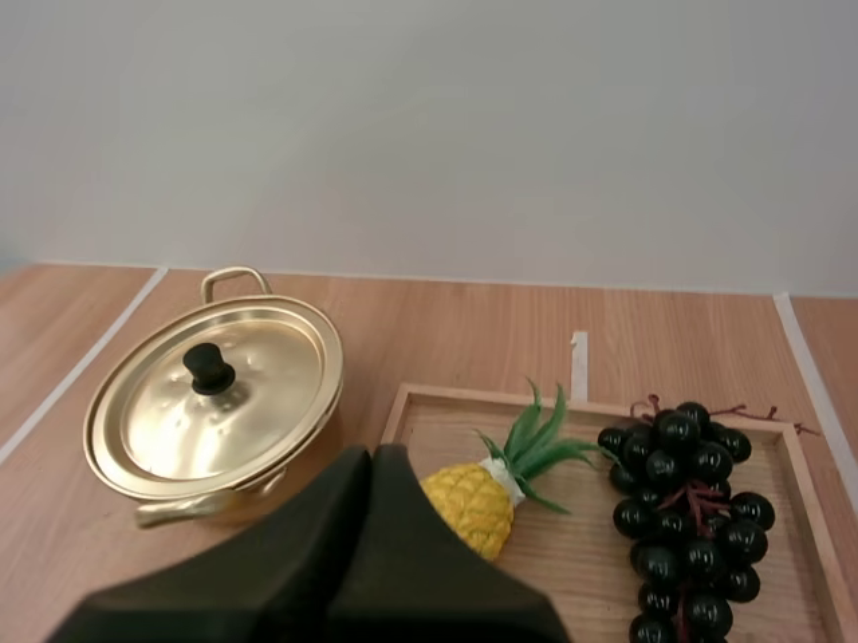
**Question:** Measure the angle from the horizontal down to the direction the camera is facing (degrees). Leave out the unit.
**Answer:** 43

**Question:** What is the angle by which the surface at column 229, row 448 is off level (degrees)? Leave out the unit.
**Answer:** 5

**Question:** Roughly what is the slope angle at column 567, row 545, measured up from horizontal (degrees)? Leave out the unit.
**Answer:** 0

